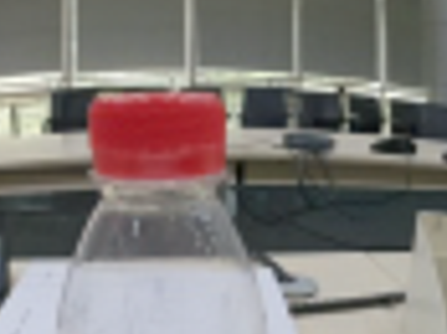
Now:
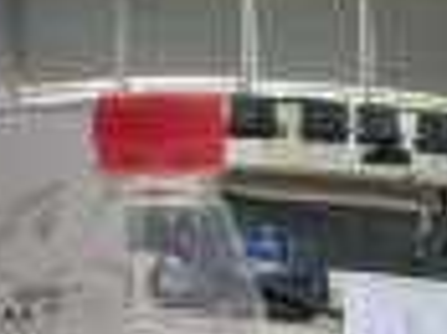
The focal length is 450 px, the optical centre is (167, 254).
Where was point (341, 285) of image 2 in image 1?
[19, 275]
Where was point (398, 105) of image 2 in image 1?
[224, 83]
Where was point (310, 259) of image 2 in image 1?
out of view
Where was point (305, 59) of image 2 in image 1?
[127, 47]
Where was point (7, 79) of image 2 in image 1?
out of view
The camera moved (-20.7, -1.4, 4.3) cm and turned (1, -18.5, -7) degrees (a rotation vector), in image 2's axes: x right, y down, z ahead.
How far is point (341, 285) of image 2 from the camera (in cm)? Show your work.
Same point in image 1: (19, 275)
Lens distortion: too large to triangulate
Estimated depth ≈ 51.6 cm
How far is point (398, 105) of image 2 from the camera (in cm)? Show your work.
Same point in image 1: (224, 83)
Lens distortion: too large to triangulate
Estimated depth ≈ 456.9 cm
